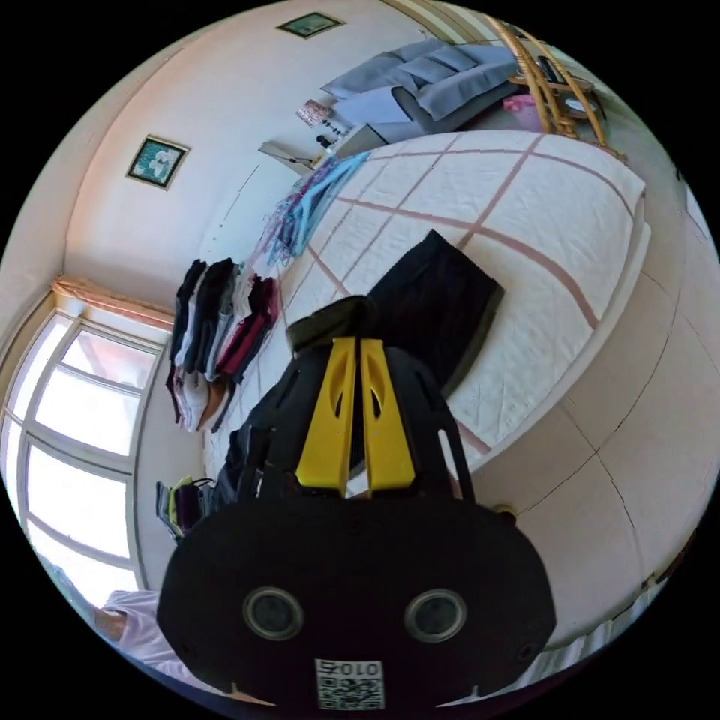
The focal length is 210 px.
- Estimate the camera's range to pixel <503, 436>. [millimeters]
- about 192 millimeters
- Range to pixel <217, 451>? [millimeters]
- about 846 millimeters
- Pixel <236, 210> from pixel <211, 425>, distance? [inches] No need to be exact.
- about 74 inches
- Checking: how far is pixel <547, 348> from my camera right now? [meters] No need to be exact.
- about 0.15 meters
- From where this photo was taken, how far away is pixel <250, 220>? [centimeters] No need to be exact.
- about 153 centimeters
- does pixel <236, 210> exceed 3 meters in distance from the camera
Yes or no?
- no
